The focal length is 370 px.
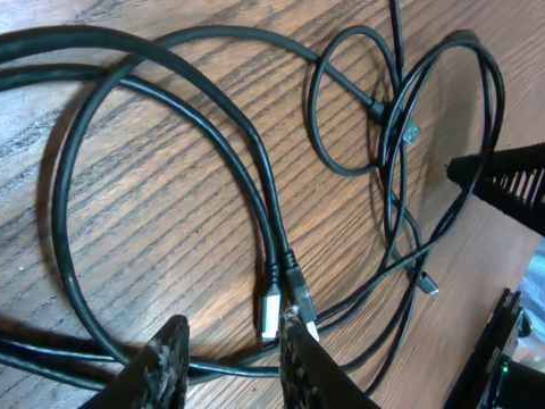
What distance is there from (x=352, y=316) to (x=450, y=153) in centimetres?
17.6

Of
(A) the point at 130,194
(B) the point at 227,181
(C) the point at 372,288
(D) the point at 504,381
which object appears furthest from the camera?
(D) the point at 504,381

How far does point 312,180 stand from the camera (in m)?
0.194

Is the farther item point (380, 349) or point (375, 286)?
point (380, 349)

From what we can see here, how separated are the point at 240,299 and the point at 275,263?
23mm

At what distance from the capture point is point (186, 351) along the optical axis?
9.0 cm

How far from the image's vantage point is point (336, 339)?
0.241 meters

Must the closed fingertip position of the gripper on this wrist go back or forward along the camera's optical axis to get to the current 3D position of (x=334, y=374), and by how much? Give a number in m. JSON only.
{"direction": "back", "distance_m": 0.029}

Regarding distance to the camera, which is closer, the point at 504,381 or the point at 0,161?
the point at 0,161

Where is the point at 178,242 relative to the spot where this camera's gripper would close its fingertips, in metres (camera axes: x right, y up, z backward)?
(-0.026, 0.019, -0.044)

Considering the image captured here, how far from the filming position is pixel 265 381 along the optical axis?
0.193 metres

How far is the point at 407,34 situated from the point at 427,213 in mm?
144

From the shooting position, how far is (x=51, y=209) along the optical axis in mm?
101

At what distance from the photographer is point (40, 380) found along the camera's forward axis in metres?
0.109

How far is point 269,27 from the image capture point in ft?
0.508

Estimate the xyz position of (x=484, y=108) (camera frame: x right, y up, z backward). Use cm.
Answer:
(20.4, 9.3, -37.6)

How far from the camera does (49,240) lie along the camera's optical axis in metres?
0.104

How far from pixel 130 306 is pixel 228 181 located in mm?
62

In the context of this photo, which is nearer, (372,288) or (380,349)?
(372,288)

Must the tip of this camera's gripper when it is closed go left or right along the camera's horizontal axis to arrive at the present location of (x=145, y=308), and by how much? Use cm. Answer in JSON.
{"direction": "left", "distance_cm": 3.7}

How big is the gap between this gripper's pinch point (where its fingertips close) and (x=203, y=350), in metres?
0.073

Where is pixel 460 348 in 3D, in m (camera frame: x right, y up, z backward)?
(0.228, -0.176, -0.469)

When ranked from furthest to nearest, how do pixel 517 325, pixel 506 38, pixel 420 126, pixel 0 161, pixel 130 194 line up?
pixel 517 325, pixel 506 38, pixel 420 126, pixel 130 194, pixel 0 161

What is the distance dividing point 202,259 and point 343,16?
14.1 cm

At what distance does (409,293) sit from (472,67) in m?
0.204

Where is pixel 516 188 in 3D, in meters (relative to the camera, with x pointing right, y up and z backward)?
(0.165, 0.011, -0.265)

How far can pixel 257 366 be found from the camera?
185mm
